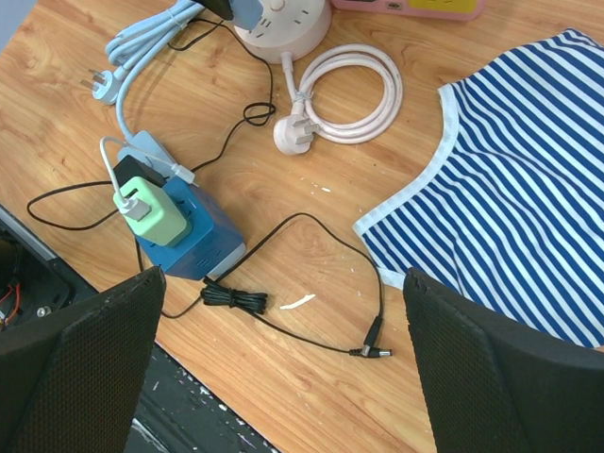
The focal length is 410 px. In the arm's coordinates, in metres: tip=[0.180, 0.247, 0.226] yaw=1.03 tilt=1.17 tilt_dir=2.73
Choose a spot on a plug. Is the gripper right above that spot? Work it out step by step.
Plug: at (293, 131)
Going straight down, the gripper lands at: (361, 316)
Gap right in the picture ≈ -0.052 m
Gap up in the picture ≈ 0.164 m
Picture right, in the arm's axes = (cos(yaw), sin(yaw)) = (cos(1.03), sin(1.03)) = (0.515, 0.857)
Picture up, in the arm's axes = (-sin(yaw), cos(yaw)) = (-0.857, 0.515)
Move = gap right × picture right + gap up × picture up = -0.052 × (0.515, 0.857) + 0.164 × (-0.857, 0.515) = (-0.167, 0.040) m
New position = tip + move = (0.180, 0.247) + (-0.167, 0.040) = (0.013, 0.287) m
Length of the move = √((-0.167)² + 0.040²) = 0.172 m
Lined up (within 0.02 m)? 0.172 ≥ 0.02, so no
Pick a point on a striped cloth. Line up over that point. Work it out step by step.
Striped cloth: at (545, 216)
Going straight down, the gripper lands at: (361, 316)
Gap right in the picture ≈ 0.148 m
Gap up in the picture ≈ 0.072 m
Picture right, in the arm's axes = (cos(yaw), sin(yaw)) = (cos(1.03), sin(1.03)) = (0.515, 0.857)
Picture up, in the arm's axes = (-sin(yaw), cos(yaw)) = (-0.857, 0.515)
Move = gap right × picture right + gap up × picture up = 0.148 × (0.515, 0.857) + 0.072 × (-0.857, 0.515) = (0.015, 0.164) m
New position = tip + move = (0.180, 0.247) + (0.015, 0.164) = (0.195, 0.411) m
Length of the move = √(0.015² + 0.164²) = 0.165 m
Lined up before the move (within 0.02 m)? 0.165 ≥ 0.02, so no
